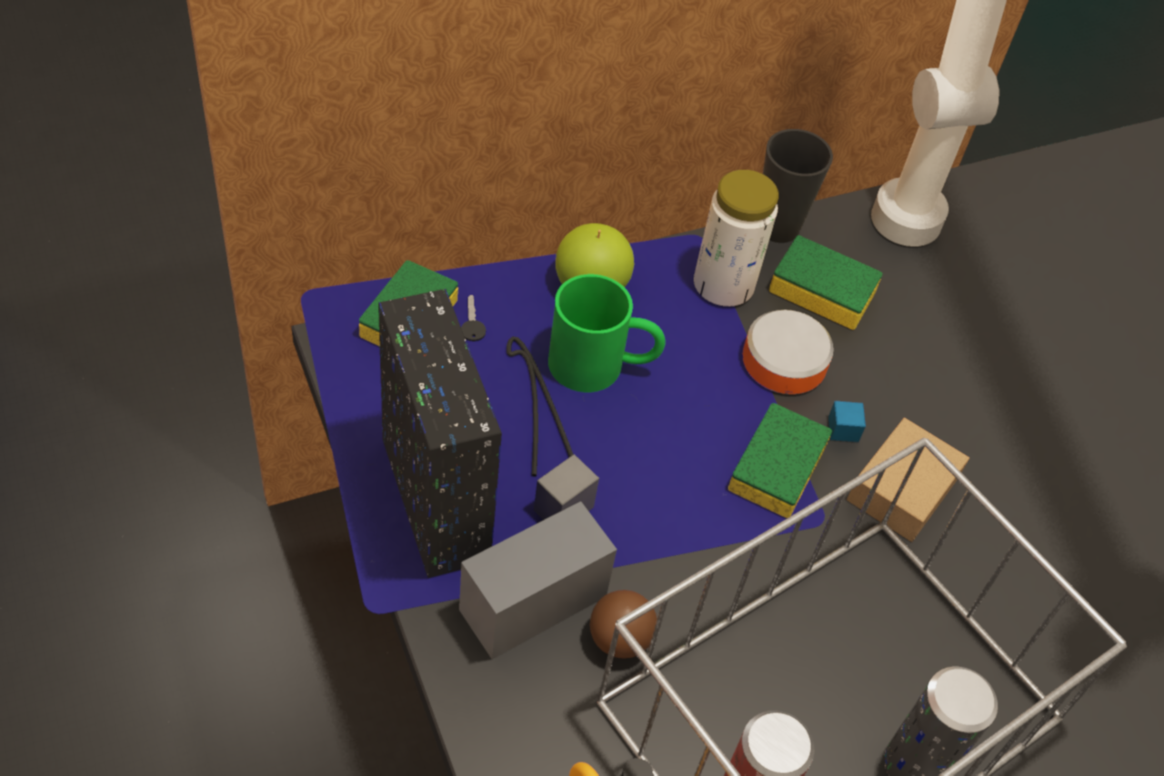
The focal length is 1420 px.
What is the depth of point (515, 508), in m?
1.282
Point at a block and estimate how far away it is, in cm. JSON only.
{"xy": [847, 421], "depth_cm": 134.3}
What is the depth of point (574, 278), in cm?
133.4
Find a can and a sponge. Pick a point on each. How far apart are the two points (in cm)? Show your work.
Can: pixel (787, 352), depth ≈ 137.7 cm
Sponge: pixel (779, 460), depth ≈ 130.8 cm
Offset in the image plane ≈ 10.3 cm
Depth offset = 137.7 - 130.8 = 6.9 cm
Total distance = √(offset in the image plane² + depth offset²) = √(10.3² + 6.9²) = 12.4 cm
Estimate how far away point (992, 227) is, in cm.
155.8
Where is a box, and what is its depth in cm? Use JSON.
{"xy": [437, 430], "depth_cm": 108.4}
